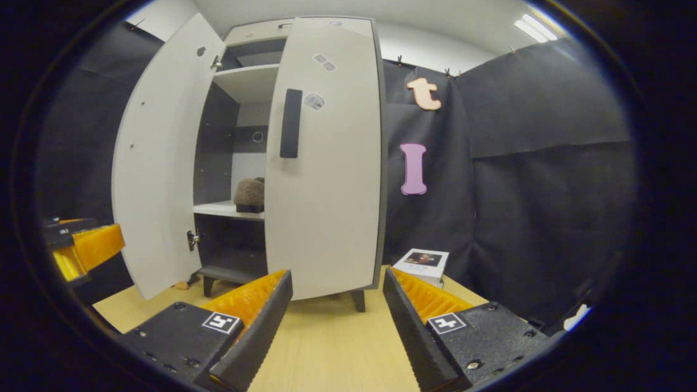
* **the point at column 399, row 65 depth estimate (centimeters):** 103
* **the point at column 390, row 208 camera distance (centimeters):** 99
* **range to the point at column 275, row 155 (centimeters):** 38
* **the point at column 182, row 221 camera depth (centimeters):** 36
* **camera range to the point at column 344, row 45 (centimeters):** 40
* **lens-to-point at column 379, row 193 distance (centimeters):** 45
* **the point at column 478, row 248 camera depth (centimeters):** 100
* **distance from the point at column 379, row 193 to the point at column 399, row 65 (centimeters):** 115
